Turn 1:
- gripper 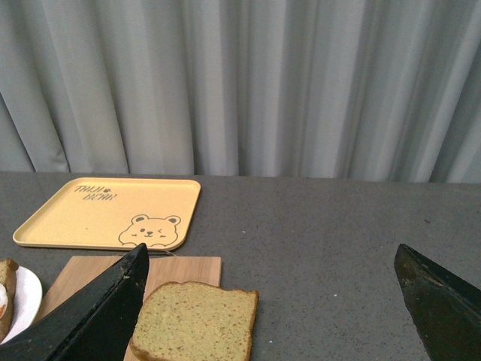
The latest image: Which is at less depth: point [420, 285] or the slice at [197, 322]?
Pretty sure it's point [420, 285].
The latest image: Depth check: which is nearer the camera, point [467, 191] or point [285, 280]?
It looks like point [285, 280] is nearer.
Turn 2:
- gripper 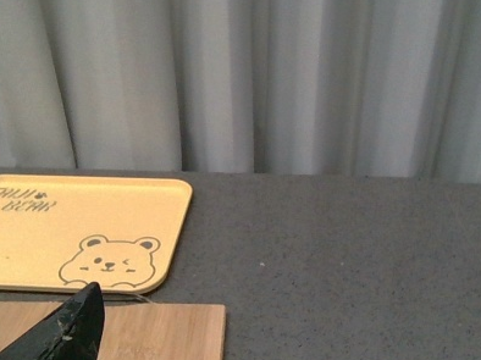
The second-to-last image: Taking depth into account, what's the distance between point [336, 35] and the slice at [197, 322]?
567 mm or so.
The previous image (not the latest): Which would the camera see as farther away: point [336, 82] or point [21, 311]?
That would be point [336, 82].
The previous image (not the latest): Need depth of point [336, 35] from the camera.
About 586 mm from the camera.
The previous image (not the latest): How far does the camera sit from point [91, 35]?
That's 572 mm.
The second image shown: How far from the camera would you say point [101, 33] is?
Somewhere near 634 mm.
